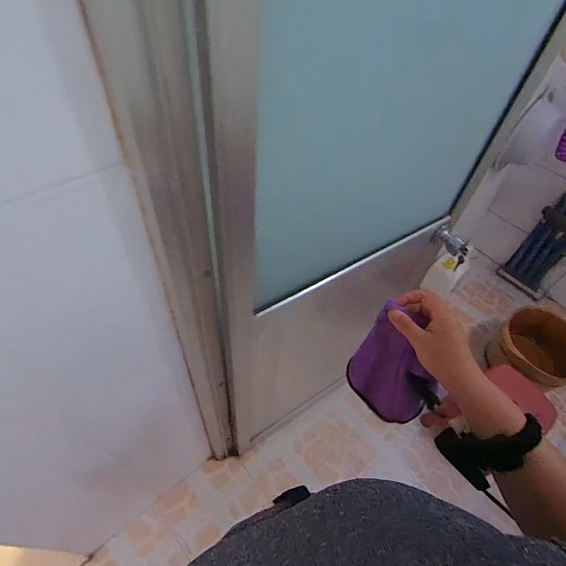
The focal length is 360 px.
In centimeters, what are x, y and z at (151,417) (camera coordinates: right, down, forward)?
(-41.5, 42.4, 114.4)

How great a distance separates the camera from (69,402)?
0.988 meters

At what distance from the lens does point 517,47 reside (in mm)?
607

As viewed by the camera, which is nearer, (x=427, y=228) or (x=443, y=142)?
(x=443, y=142)

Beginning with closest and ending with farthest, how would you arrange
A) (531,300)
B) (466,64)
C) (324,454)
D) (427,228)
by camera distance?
(466,64)
(427,228)
(324,454)
(531,300)

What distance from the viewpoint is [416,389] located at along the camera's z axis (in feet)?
1.632

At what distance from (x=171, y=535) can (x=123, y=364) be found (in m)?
0.566

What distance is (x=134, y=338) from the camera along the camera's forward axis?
1100 mm

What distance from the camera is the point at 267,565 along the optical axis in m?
0.261

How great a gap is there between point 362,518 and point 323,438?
1.128 metres

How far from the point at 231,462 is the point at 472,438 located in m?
1.005

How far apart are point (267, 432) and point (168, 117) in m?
1.201

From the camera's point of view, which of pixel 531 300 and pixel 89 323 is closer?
pixel 89 323

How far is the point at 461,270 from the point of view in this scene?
1598 millimetres

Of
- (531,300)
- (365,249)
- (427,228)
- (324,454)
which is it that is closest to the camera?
(427,228)

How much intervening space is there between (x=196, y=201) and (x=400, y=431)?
1.191 m

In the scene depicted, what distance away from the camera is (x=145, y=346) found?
1118 mm

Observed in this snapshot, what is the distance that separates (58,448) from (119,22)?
104.8 cm

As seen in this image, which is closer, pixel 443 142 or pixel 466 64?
pixel 466 64

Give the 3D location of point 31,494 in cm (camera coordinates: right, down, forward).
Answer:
(-63.7, 53.4, 91.7)

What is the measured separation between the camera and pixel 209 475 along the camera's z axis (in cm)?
122.4

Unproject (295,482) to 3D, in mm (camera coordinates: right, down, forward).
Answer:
(46, 704, 1279)

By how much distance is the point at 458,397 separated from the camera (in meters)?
0.433
